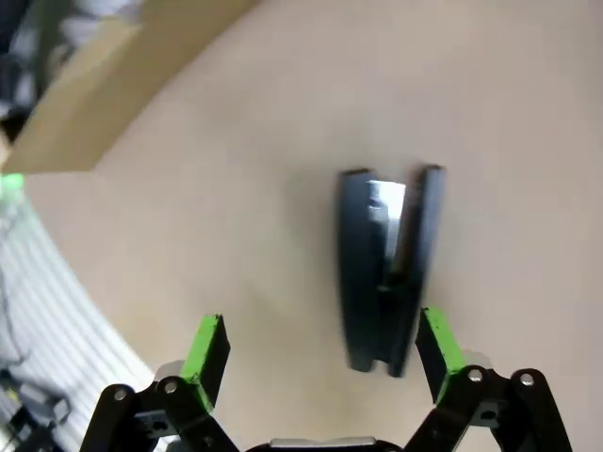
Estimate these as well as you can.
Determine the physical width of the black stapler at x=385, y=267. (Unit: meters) 0.047 meters
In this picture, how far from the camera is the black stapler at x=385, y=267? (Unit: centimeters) The black stapler at x=385, y=267 sits about 17.6 centimeters away.
